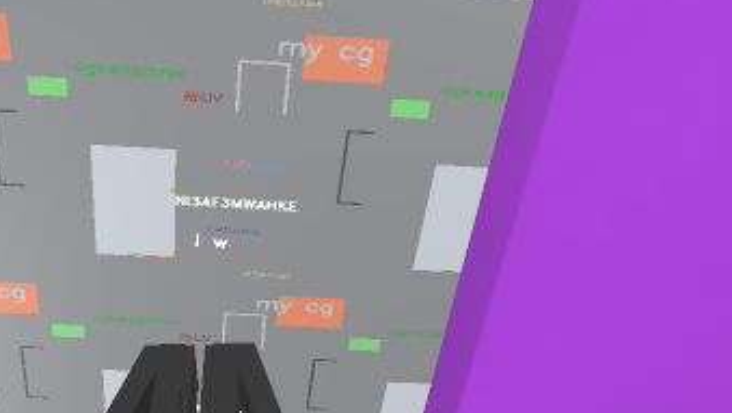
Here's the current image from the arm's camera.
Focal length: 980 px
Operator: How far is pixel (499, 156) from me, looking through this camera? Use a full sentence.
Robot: Pixel (499, 156) has a depth from the camera of 17 cm.
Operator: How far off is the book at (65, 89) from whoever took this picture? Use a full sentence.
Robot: Measured from the camera, the book at (65, 89) is 14 cm away.
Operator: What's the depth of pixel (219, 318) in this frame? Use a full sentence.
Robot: Pixel (219, 318) sits 18 cm from the camera.
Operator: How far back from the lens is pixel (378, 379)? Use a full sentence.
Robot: The depth of pixel (378, 379) is 19 cm.
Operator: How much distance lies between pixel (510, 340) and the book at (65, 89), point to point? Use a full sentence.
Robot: The segment joining pixel (510, 340) and the book at (65, 89) has a length of 10 cm.
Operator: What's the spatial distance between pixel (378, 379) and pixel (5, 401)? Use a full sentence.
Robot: The distance from pixel (378, 379) to pixel (5, 401) is 7 cm.
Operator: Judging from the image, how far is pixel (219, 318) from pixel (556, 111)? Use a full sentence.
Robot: As the crow flies, pixel (219, 318) to pixel (556, 111) is 7 cm.
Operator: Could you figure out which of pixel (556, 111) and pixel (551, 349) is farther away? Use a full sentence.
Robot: Between pixel (551, 349) and pixel (556, 111), the one that lies farther from the camera is pixel (551, 349).
